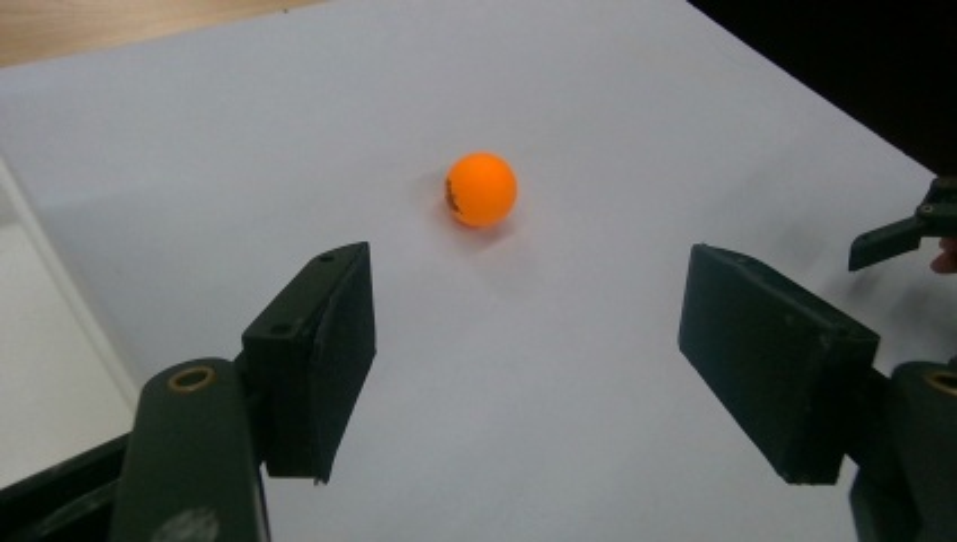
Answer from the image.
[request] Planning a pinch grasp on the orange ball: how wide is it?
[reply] Something like 3.6 cm.
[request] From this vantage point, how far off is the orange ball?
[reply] Roughly 25.9 cm from the viewpoint.
